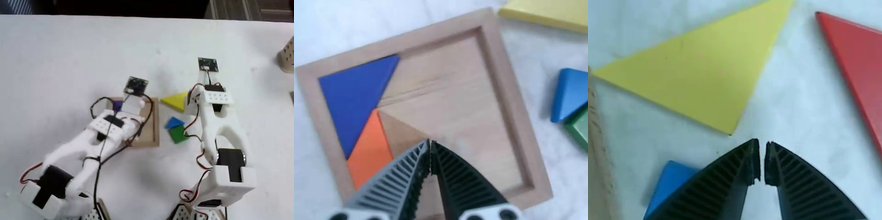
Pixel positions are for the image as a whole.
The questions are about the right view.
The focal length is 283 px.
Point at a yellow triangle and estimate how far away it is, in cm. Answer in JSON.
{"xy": [703, 77], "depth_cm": 13.1}
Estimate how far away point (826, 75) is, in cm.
13.0
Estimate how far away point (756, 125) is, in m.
0.138
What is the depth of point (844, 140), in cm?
13.6
